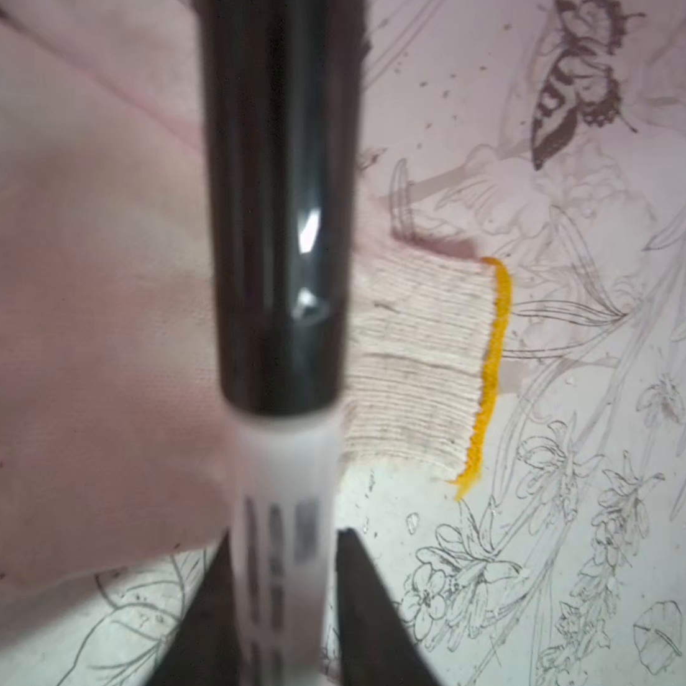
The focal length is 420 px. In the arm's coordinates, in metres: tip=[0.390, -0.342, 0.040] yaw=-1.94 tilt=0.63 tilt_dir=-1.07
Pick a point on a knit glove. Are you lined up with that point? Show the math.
Knit glove: at (421, 349)
Spot straight below the gripper: (261, 510)
Gap right in the image ≈ 0.047 m
Gap up in the image ≈ 0.041 m
Image right, in the arm's axes = (cos(yaw), sin(yaw)) = (cos(-1.94), sin(-1.94)) = (-0.361, -0.933)
Image up, in the arm's axes = (-sin(yaw), cos(yaw)) = (0.933, -0.361)
Move = gap right × image right + gap up × image up = 0.047 × (-0.361, -0.933) + 0.041 × (0.933, -0.361) = (0.021, -0.059) m
Target = tip + move = (0.390, -0.342) + (0.021, -0.059) = (0.411, -0.401) m
Distance to move = √(0.021² + (-0.059)²) = 0.063 m
Lined up (within 0.02 m)? 0.063 ≥ 0.02, so no
